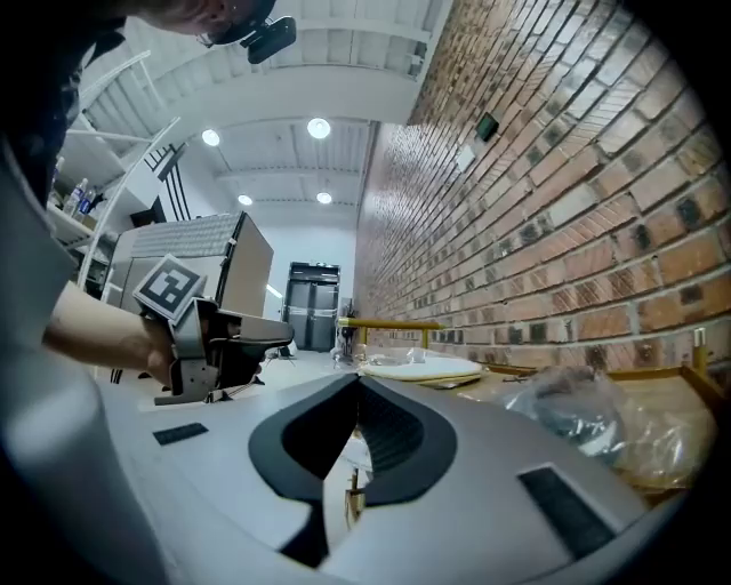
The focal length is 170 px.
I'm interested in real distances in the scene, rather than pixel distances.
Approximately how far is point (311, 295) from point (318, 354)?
6.897 ft

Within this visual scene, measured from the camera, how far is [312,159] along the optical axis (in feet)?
15.130

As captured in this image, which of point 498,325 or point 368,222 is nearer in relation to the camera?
point 498,325

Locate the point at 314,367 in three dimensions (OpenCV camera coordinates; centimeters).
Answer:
(-87.6, 153.6, 324.0)

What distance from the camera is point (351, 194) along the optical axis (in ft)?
19.802

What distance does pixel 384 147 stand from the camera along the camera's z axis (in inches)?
83.98

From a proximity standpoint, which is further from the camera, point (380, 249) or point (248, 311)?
point (380, 249)

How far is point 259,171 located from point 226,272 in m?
5.716

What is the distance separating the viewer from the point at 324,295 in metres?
6.034

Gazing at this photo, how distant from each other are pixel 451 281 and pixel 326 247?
6.023 m

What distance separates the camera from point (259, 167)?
185.75 inches

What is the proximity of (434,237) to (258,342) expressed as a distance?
34.12 inches

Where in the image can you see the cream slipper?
(417,369)

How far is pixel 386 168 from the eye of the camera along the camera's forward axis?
195.1 centimetres

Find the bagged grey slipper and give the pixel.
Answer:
[571,406]

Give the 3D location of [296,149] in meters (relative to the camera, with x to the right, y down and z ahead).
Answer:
(-1.873, -4.287, 4.197)

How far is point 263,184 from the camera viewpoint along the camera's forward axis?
17.521ft

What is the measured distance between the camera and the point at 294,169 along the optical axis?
16.129 ft

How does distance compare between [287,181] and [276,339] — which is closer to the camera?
[276,339]
